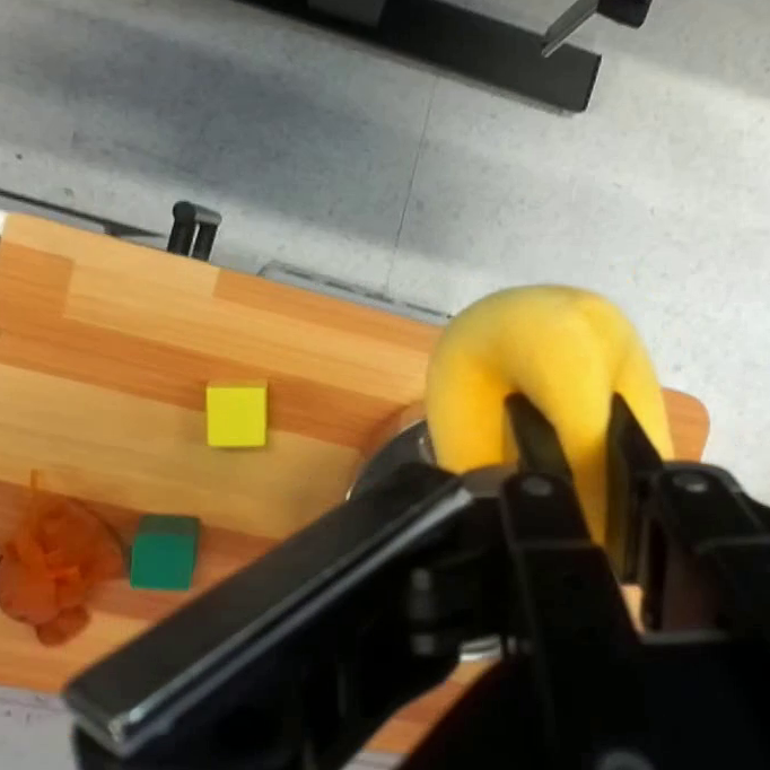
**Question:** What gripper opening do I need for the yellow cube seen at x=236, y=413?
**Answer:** 3.0 cm

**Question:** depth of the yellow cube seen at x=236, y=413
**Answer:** 41.0 cm

